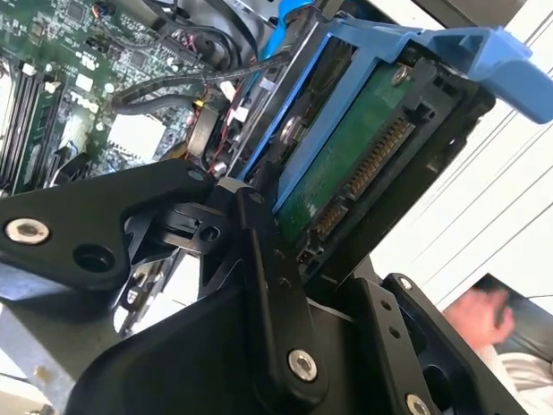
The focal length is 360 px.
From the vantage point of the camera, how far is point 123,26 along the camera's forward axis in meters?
0.310

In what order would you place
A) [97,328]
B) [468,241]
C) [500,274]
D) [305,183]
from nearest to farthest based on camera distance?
[97,328], [305,183], [468,241], [500,274]

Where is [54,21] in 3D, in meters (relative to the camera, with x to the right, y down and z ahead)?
(-0.197, -0.164, 0.311)

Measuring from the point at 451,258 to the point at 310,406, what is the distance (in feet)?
1.412

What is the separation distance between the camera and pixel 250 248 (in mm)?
91

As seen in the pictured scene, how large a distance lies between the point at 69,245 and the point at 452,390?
0.098 metres

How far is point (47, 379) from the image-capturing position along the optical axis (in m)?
0.061

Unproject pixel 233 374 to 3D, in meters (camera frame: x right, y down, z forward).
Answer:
(-0.008, 0.031, 0.066)

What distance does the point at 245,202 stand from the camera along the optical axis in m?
0.111

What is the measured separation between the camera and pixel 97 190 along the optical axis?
8.4 cm

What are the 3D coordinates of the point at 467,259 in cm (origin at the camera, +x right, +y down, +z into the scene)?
(23.7, 6.5, 43.6)

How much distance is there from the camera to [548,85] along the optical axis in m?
0.072

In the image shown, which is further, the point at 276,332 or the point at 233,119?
the point at 233,119

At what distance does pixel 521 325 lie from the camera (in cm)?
71.7

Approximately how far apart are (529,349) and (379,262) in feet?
1.842

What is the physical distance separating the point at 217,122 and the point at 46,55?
179 millimetres

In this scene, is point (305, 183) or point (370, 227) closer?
point (370, 227)

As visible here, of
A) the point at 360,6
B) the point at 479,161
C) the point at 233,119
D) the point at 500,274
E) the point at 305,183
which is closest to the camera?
the point at 305,183

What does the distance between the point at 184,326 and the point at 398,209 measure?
62 millimetres

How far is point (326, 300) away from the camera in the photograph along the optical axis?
0.113 meters

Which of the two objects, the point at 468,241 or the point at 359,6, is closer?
the point at 359,6

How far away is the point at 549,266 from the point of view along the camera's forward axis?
0.569 m

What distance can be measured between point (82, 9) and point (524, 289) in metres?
0.746
